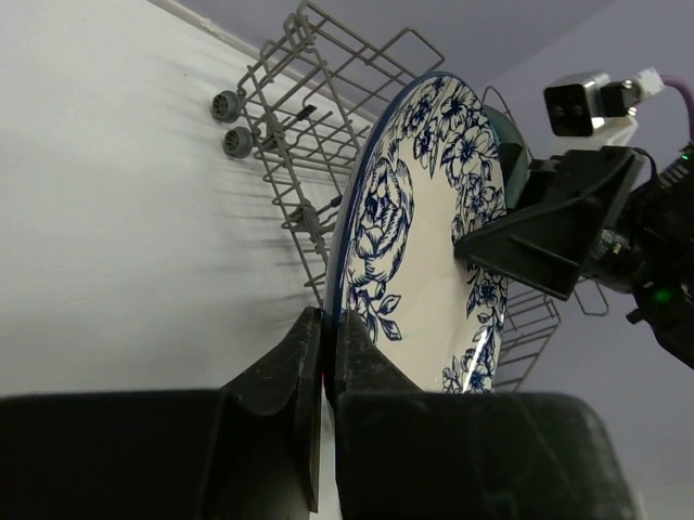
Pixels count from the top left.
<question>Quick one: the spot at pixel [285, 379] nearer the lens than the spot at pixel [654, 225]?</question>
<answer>yes</answer>
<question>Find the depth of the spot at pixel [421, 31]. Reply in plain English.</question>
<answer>The depth is 0.707 m.</answer>
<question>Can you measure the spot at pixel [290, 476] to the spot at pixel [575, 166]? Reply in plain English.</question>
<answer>Approximately 0.287 m.</answer>
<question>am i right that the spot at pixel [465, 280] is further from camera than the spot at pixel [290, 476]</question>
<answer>yes</answer>
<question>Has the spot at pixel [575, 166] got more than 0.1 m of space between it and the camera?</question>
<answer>yes</answer>
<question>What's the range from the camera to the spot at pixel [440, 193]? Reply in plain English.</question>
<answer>It's 0.221 m away.</answer>
